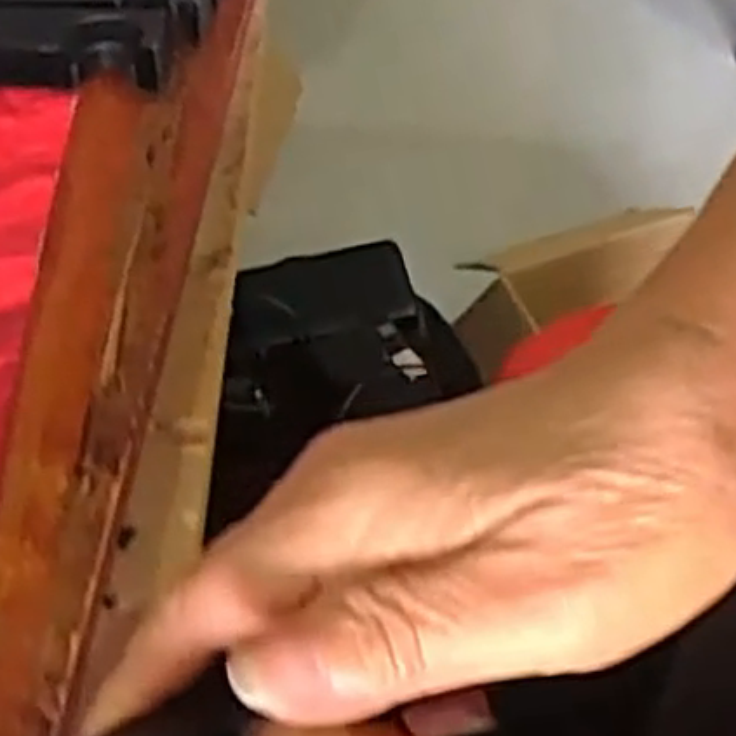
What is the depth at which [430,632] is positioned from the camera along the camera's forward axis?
0.209 m

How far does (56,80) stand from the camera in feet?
1.540

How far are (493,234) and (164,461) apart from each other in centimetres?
99.1

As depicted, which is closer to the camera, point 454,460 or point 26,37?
point 454,460

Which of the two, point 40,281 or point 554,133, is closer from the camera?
point 40,281

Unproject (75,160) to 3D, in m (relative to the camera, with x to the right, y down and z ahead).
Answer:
(-0.118, -0.084, 0.449)

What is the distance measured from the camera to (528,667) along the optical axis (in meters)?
0.213

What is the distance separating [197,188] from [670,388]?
25.6 centimetres

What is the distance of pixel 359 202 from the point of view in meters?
1.284

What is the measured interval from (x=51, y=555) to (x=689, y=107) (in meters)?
1.143

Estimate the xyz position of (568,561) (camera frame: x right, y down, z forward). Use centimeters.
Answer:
(3.4, 3.3, 21.1)

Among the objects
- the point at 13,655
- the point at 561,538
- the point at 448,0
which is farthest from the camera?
the point at 448,0

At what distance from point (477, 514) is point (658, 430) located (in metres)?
0.039

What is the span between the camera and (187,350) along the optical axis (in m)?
0.407

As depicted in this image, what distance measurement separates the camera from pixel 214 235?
0.446m

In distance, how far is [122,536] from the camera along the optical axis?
35.7 centimetres

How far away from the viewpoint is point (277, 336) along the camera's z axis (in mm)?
837

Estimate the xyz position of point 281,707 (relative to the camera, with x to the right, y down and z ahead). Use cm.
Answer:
(-1.5, 5.8, 20.1)

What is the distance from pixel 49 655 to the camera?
316mm

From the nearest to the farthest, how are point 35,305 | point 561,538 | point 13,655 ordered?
point 561,538
point 13,655
point 35,305

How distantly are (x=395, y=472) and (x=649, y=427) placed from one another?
48mm

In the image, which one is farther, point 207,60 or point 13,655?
point 207,60

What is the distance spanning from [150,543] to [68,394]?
0.057m
